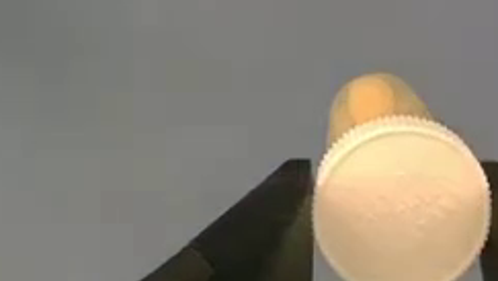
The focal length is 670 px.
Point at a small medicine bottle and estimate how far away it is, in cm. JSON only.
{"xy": [394, 202], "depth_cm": 9.5}
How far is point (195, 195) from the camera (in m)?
0.294
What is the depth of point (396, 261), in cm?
9.6
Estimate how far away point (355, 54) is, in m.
0.278
